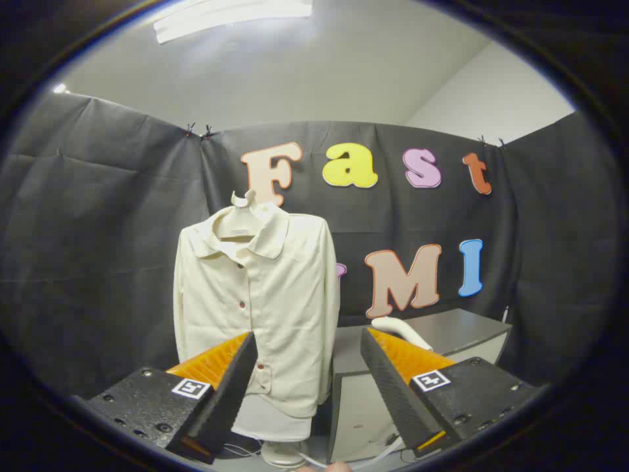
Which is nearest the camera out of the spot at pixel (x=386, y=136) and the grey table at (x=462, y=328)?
grey table at (x=462, y=328)
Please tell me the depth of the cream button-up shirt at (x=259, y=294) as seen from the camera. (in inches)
17.9
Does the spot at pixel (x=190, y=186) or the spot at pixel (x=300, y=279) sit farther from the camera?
spot at pixel (x=190, y=186)
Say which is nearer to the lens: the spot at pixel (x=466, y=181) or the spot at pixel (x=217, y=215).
spot at pixel (x=217, y=215)
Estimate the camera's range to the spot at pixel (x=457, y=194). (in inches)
34.1
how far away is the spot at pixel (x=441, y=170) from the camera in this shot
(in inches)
34.9
